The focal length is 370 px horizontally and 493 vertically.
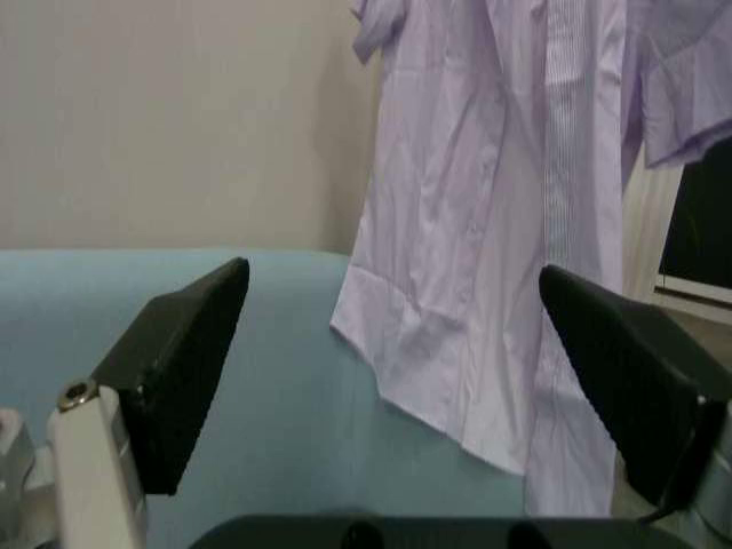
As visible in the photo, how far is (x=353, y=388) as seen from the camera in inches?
28.68

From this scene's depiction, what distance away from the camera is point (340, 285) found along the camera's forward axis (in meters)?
0.714

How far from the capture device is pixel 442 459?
2.011ft

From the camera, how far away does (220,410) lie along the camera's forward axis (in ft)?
1.887

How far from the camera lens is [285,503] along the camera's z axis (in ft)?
2.228

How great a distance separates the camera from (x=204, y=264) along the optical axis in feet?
1.825

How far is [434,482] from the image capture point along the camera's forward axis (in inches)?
24.78
